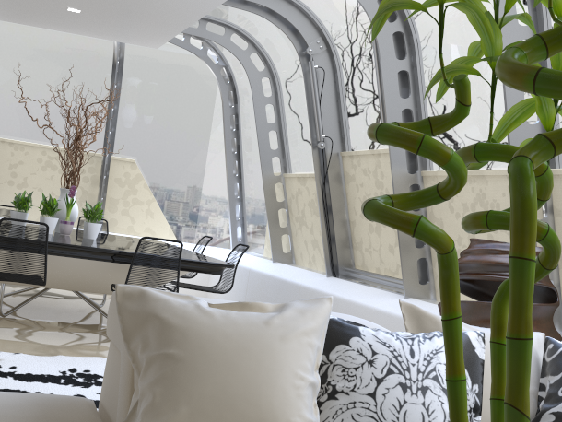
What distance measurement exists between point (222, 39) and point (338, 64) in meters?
1.84

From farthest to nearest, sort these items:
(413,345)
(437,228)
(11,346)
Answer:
(11,346)
(413,345)
(437,228)

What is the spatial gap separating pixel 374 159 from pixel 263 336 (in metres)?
5.12

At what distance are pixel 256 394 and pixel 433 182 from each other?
445 centimetres

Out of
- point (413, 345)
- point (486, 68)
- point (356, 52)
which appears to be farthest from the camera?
point (356, 52)

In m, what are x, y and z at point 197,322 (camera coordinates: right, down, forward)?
(-0.22, 0.29, 2.13)

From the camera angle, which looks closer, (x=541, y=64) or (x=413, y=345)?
(x=413, y=345)

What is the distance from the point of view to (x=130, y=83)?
416 inches

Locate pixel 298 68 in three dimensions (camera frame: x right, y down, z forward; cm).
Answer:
(19, -148, 854)

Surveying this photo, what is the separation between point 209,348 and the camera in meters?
2.07

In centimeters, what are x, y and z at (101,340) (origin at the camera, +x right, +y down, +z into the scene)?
(-146, 106, 676)

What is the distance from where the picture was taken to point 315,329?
2215mm

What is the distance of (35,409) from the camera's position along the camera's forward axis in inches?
97.5

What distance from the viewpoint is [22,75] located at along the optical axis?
10.4 metres

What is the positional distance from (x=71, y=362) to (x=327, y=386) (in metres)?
3.79

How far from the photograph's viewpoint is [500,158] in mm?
821

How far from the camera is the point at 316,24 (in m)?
7.60

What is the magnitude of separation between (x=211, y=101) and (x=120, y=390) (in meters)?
8.51

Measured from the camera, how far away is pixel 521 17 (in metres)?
1.00

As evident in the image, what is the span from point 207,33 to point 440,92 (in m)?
8.23

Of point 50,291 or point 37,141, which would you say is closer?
point 50,291

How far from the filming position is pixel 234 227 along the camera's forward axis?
10980 millimetres

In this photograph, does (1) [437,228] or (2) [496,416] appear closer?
(1) [437,228]
